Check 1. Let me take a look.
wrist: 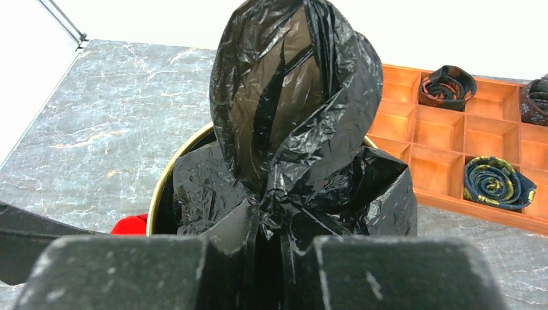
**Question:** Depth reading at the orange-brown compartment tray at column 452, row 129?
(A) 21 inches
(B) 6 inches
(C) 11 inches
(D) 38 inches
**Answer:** (A)

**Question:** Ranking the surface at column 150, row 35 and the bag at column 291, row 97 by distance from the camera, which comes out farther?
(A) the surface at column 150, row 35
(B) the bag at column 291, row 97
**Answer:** (A)

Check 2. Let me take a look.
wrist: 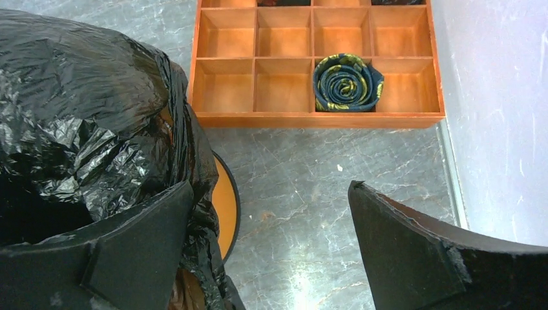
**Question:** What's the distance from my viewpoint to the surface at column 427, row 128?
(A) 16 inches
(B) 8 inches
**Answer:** (A)

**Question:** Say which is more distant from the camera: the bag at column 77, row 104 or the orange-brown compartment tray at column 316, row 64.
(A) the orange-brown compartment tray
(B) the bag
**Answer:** (A)

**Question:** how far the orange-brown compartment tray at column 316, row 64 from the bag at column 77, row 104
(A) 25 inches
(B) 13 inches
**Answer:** (B)

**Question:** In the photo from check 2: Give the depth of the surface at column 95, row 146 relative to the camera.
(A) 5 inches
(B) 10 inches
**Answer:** (A)

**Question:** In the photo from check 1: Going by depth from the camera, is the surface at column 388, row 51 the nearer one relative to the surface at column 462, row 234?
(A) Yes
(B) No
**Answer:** (B)

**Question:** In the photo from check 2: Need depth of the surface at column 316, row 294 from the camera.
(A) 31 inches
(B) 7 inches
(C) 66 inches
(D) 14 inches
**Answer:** (D)

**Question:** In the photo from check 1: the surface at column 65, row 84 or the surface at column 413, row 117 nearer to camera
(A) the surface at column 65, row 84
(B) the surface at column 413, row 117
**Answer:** (B)

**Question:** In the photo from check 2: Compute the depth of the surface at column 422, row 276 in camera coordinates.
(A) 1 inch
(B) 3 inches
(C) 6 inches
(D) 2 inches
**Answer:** (B)

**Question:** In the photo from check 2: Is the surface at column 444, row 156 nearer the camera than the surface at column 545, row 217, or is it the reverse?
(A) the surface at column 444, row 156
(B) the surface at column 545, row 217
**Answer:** (B)

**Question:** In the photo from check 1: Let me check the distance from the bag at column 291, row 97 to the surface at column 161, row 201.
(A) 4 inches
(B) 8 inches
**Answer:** (B)

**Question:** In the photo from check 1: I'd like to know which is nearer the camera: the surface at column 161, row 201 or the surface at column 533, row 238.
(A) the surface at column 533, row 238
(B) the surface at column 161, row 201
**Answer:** (B)

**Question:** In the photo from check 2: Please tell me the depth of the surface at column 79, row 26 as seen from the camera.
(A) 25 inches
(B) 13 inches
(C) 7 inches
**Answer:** (C)

